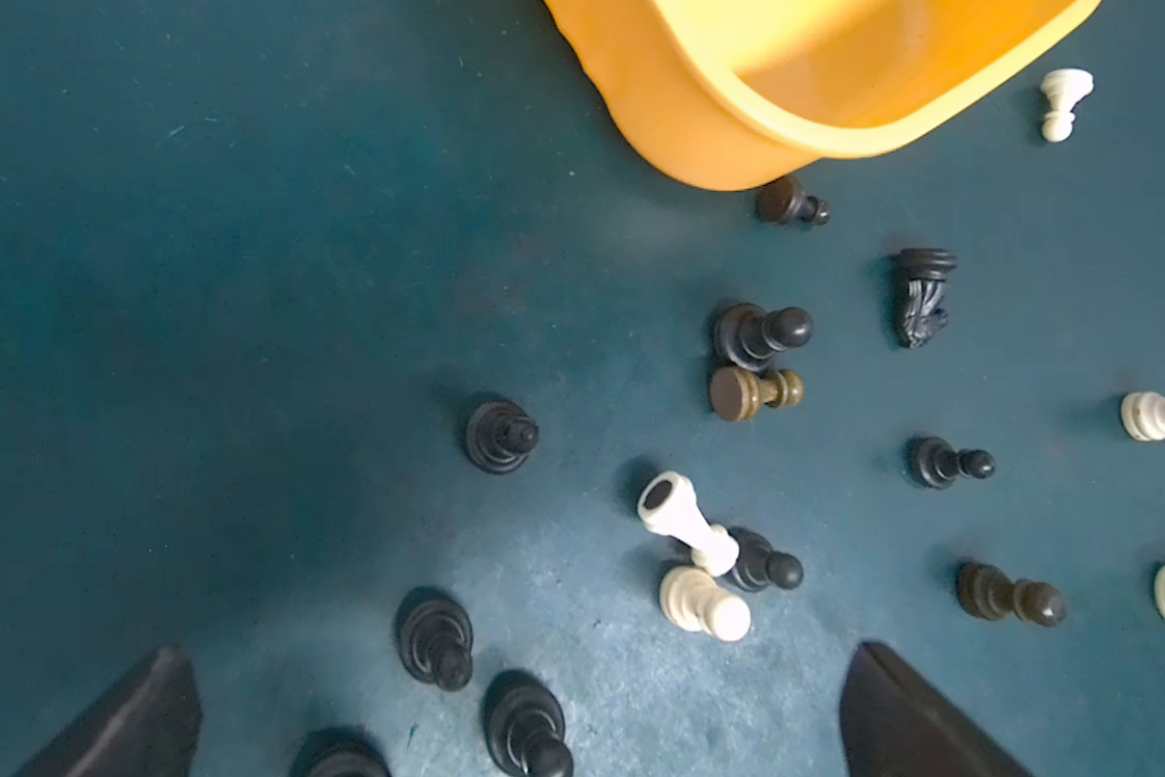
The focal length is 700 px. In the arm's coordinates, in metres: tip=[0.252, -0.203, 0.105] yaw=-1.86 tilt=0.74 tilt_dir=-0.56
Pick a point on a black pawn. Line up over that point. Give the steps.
Black pawn: at (525, 730)
Spot straight below the gripper: (431, 600)
Gap right in the image ≈ 0.023 m
Gap up in the image ≈ -0.028 m
Image right, in the arm's axes = (cos(yaw), sin(yaw)) = (cos(-1.86), sin(-1.86)) = (-0.285, -0.958)
Image up, in the arm's axes = (-sin(yaw), cos(yaw)) = (0.958, -0.285)
Move = gap right × image right + gap up × image up = 0.023 × (-0.285, -0.958) + (-0.028) × (0.958, -0.285) = (-0.033, -0.014) m
Target = tip + move = (0.252, -0.203) + (-0.033, -0.014) = (0.219, -0.217) m
Length of the move = √((-0.033)² + (-0.014)²) = 0.036 m
Lined up before moving (within 0.02 m)? 0.036 ≥ 0.02, so no
